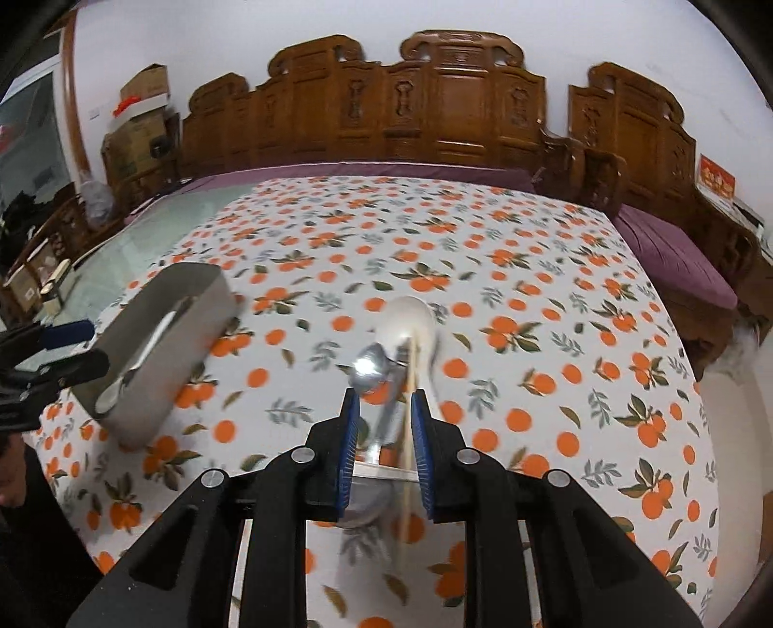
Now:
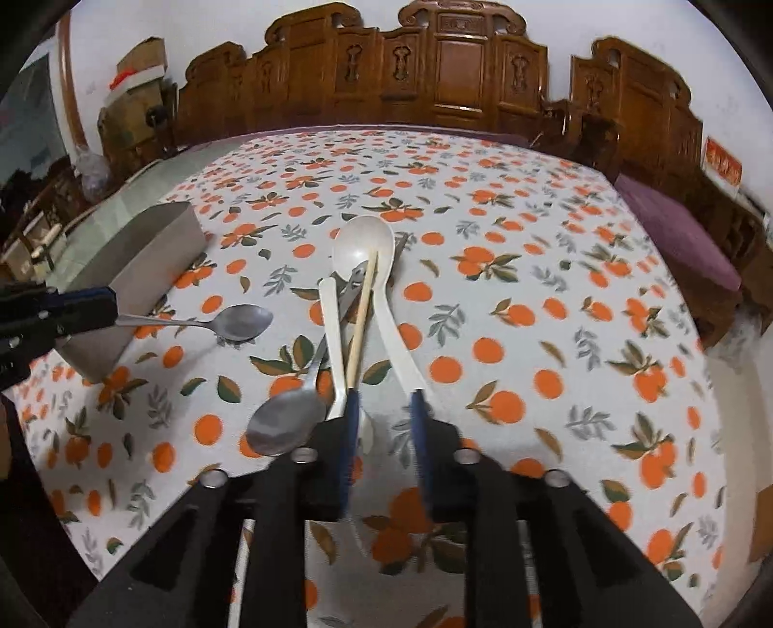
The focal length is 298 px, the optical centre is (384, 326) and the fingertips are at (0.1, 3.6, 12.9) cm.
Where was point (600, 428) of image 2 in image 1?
[609, 476]
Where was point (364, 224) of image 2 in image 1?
[405, 305]
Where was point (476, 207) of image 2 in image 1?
[497, 271]
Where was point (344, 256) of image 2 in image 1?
[389, 335]
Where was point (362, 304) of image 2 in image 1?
[410, 384]
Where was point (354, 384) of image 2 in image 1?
[410, 459]
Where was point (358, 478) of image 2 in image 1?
[415, 540]
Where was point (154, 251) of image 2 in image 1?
[192, 320]
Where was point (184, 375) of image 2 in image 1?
[241, 451]
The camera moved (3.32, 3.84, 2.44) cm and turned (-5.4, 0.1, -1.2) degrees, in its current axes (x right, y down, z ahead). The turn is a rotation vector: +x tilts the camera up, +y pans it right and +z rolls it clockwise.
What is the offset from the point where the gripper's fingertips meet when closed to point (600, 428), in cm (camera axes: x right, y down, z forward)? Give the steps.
In image 1: (609, 476)
Lens distortion: too large to triangulate
Estimated depth ≈ 14.1 cm
Right of the camera ≈ 13.4 cm
Down from the camera ≈ 6.4 cm
Offset = (right, down, depth) - fingertips = (13.4, 6.4, 14.1) - (0.1, 3.6, 12.9) = (13.3, 2.8, 1.2) cm
Between the fingers? no
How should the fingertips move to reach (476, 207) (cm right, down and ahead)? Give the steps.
In image 1: (497, 271)
Lens distortion: too large to triangulate
Estimated depth ≈ 30.4 cm
Right of the camera ≈ 10.3 cm
Down from the camera ≈ -13.2 cm
Offset = (right, down, depth) - fingertips = (10.3, -13.2, 30.4) - (0.1, 3.6, 12.9) = (10.2, -16.8, 17.5) cm
Between the fingers? no
